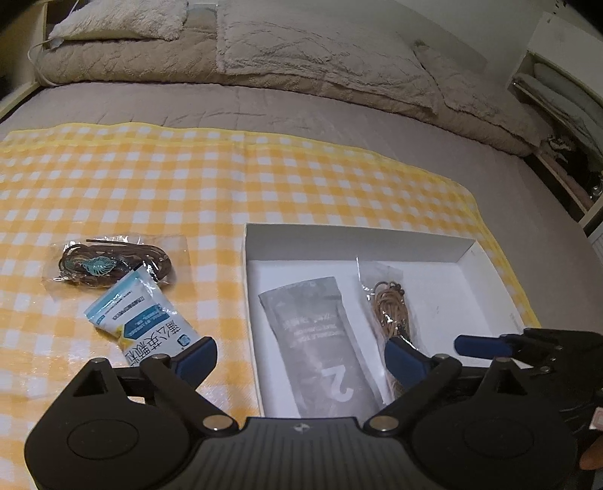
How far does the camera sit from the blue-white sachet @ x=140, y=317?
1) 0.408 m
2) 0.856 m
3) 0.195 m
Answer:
3
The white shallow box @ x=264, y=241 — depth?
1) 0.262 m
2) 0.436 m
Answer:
1
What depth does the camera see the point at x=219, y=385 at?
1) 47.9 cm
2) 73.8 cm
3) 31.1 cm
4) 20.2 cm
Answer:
4
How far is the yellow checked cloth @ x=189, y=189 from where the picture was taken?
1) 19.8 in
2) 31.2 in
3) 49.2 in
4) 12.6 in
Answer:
4
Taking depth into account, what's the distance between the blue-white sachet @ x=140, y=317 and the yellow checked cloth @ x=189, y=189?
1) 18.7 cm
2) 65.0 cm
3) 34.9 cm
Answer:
1
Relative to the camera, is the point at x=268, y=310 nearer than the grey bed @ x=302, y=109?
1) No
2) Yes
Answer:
2
